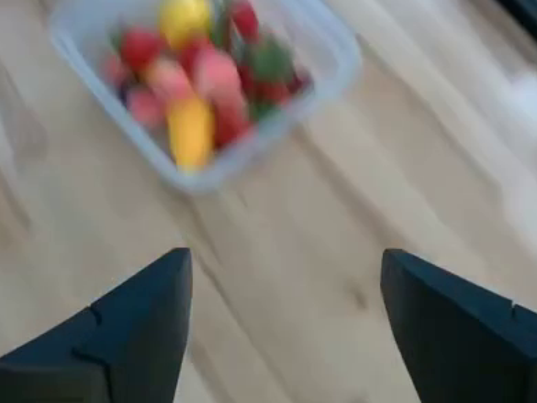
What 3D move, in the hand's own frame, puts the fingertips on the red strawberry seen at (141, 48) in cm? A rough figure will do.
10 cm to the left, then 4 cm up, then 26 cm forward
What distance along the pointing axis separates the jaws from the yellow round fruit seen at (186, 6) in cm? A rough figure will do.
about 29 cm
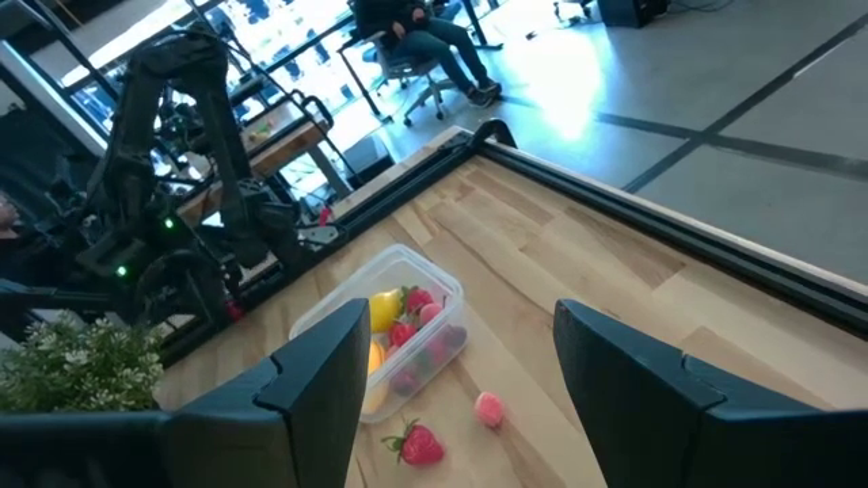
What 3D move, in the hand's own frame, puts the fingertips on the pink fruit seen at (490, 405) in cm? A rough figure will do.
4 cm to the right, then 20 cm down, then 20 cm forward
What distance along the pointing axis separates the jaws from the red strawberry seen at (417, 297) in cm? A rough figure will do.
about 35 cm
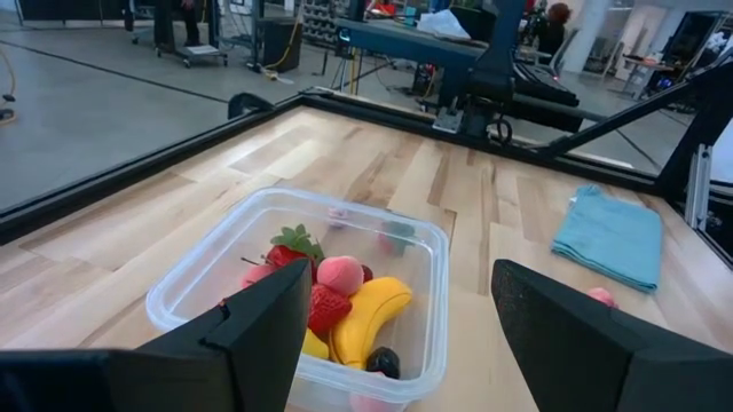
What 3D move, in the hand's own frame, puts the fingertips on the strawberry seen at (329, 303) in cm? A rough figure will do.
4 cm to the left, then 11 cm down, then 15 cm forward
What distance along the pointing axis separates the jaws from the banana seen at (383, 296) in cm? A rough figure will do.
about 17 cm
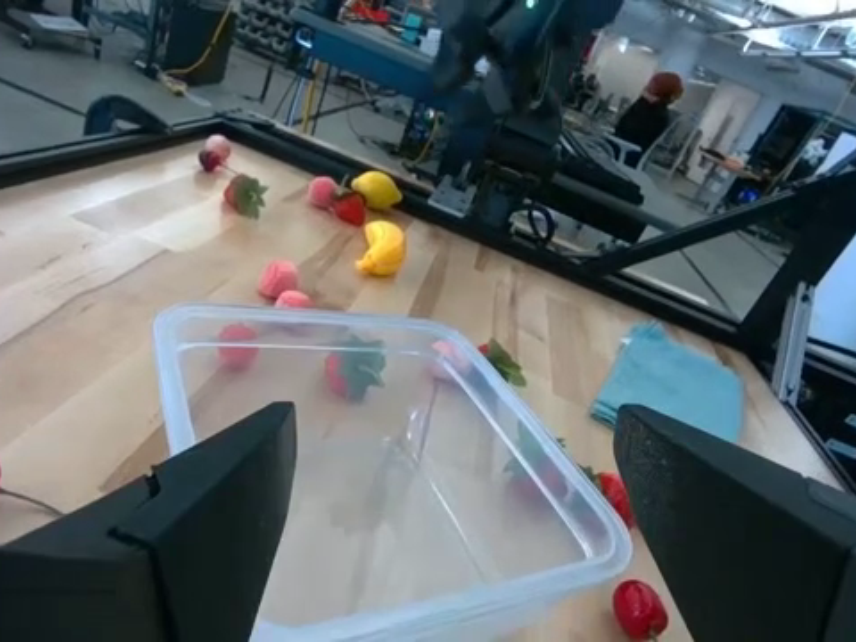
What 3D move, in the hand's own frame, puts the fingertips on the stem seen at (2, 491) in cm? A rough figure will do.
18 cm to the left, then 9 cm down, then 11 cm forward
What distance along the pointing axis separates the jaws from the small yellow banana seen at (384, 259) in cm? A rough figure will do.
about 44 cm
